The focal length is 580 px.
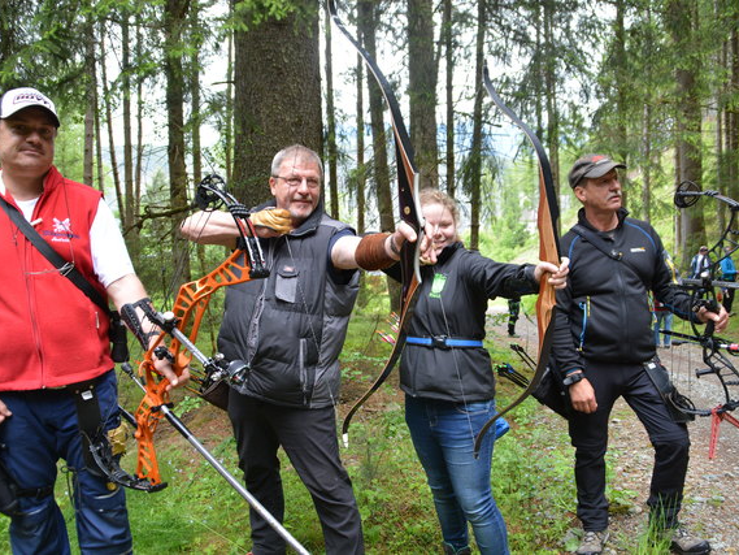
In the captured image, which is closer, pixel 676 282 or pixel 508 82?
pixel 676 282

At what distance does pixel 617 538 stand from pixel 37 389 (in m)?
2.99

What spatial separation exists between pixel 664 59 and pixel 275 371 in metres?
7.76

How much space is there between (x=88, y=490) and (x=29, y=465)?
253 millimetres

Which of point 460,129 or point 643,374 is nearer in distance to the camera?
point 643,374

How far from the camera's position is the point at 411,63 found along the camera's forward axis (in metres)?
7.00

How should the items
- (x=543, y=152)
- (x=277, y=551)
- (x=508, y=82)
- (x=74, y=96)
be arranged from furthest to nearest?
(x=508, y=82) → (x=74, y=96) → (x=277, y=551) → (x=543, y=152)

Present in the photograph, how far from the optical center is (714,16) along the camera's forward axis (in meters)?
11.0

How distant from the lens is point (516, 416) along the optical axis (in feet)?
18.1

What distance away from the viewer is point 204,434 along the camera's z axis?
15.4 feet

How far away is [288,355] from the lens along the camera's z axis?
2275mm

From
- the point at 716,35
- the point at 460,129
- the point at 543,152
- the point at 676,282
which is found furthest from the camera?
the point at 716,35

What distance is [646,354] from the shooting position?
2.92m

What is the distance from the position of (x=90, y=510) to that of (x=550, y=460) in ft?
10.0

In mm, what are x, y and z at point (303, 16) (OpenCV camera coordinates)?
(-497, -1958, 4323)

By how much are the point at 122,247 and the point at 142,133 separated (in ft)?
51.9

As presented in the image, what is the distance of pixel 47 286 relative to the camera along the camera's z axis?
2159 mm

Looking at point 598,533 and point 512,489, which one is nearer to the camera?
point 598,533

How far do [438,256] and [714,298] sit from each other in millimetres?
1751

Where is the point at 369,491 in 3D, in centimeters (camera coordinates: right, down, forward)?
(0, 124, 335)

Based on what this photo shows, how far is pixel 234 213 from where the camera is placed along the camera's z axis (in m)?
2.19

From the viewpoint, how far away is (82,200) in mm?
2282

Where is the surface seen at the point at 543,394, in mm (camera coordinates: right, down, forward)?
(903, 607, 2995)
